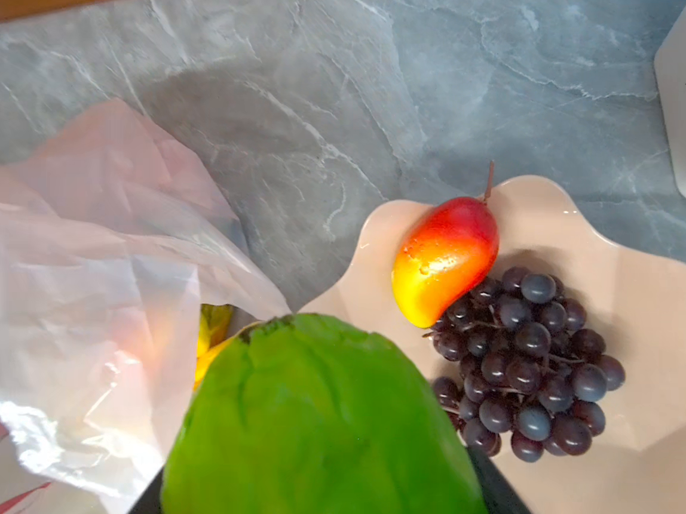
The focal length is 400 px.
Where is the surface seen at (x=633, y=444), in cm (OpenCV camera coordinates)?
(17.1, 10.3, 24.2)

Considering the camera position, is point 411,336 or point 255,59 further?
point 255,59

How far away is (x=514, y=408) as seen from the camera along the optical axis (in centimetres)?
23.9

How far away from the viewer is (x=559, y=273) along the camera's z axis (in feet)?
0.882

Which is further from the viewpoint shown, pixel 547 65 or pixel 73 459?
pixel 547 65

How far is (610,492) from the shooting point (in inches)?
9.39

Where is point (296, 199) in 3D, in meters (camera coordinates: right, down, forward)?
(-0.043, -0.050, 0.366)

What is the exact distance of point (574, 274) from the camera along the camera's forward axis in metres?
0.264

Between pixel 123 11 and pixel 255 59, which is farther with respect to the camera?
pixel 123 11

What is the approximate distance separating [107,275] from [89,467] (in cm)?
6.9

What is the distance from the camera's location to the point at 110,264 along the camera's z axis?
172mm

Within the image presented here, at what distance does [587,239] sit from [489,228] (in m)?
0.062

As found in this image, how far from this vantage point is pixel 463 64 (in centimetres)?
33.8

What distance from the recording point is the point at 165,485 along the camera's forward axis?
7.2 centimetres

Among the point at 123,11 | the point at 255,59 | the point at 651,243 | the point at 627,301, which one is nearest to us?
the point at 627,301

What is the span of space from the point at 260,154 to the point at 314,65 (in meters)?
0.096

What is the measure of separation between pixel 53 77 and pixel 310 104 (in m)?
0.366

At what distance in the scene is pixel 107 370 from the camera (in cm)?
15.8

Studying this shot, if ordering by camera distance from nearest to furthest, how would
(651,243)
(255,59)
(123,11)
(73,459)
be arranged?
(73,459) < (651,243) < (255,59) < (123,11)

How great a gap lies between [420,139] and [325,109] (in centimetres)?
9.6

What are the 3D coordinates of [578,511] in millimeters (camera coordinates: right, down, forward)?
(138, 139, 244)

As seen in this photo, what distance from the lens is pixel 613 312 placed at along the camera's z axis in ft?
0.840

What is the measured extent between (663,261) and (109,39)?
0.586 metres
